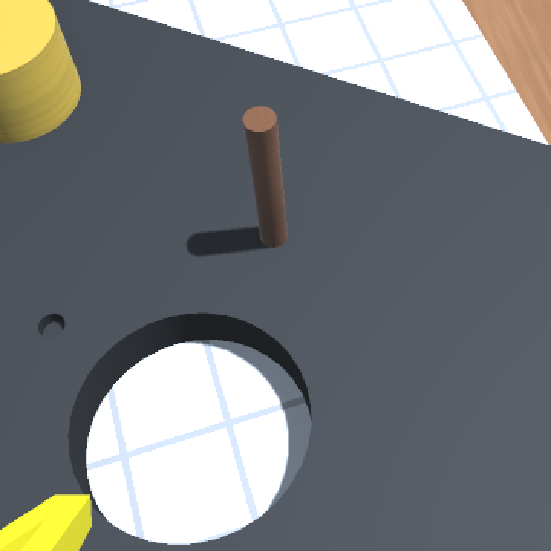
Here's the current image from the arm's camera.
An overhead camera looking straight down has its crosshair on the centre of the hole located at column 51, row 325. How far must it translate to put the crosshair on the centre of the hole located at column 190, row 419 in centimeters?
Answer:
4.2
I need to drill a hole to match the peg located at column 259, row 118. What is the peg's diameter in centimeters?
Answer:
0.7
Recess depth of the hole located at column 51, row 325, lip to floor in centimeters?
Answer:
0.4
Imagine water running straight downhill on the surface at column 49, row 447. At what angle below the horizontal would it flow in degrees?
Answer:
0
